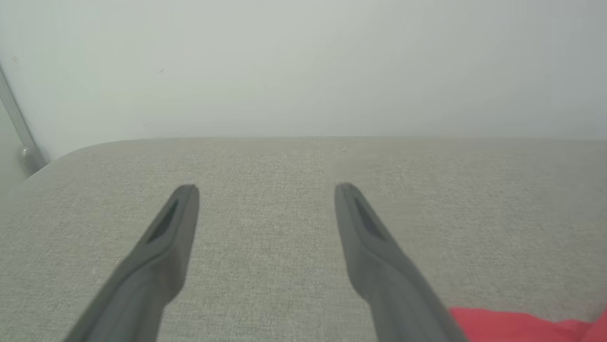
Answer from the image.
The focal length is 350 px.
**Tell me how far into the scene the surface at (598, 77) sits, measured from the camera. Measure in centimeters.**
Depth: 59.4 cm.

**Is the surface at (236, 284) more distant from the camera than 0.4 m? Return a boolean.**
False

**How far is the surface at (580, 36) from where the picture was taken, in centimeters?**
About 56.1 cm from the camera.

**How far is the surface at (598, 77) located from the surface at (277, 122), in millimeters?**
Estimated: 558 mm.

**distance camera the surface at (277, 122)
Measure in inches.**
Estimated at 26.6 in.

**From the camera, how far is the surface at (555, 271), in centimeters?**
Approximately 24.9 cm.

